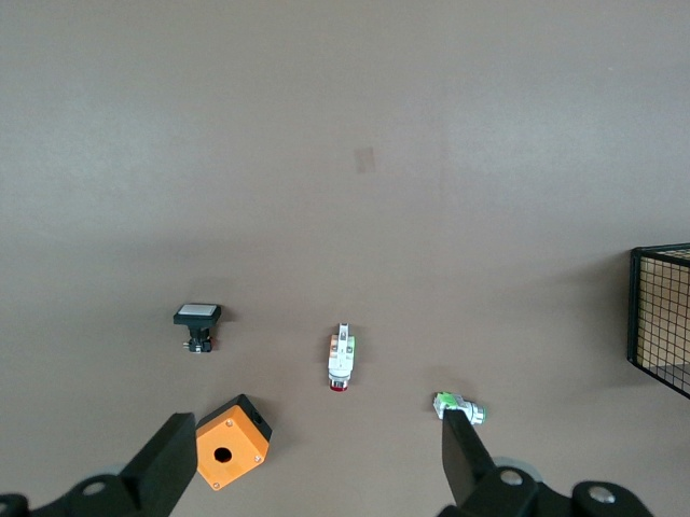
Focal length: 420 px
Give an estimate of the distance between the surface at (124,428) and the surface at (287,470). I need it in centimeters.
23.0 cm
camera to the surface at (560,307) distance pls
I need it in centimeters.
54.4 cm
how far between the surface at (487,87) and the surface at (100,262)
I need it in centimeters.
52.1 cm
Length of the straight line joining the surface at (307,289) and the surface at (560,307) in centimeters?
33.0 cm
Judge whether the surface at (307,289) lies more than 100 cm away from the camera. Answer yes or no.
No
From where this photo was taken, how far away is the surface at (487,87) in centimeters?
49.2 cm
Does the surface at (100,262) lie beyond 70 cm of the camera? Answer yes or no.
No
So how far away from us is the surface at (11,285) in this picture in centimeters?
52.7 cm
